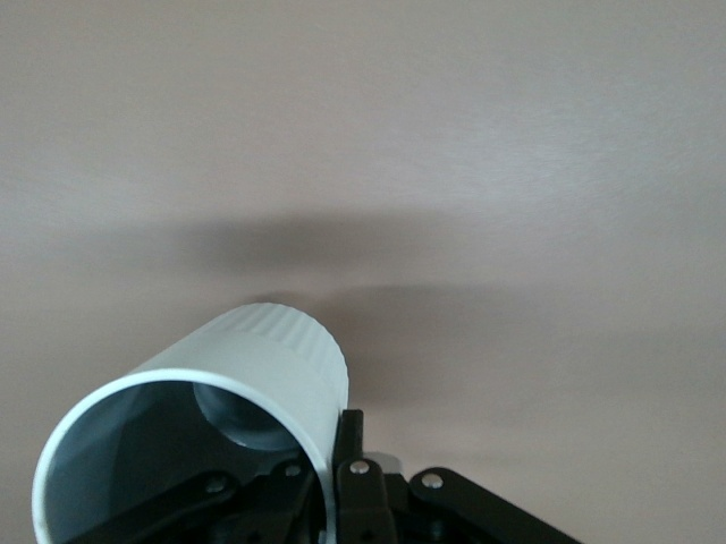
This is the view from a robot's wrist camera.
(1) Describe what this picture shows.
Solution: A white cylindrical container with a ridged end is held by a black gripper against a plain, pale, slightly shiny surface.
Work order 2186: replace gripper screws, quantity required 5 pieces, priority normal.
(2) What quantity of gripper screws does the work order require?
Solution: 5 pieces
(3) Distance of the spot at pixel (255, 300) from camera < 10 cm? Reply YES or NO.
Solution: NO
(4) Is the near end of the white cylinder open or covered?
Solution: Open
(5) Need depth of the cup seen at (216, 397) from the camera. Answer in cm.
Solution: 19.6 cm
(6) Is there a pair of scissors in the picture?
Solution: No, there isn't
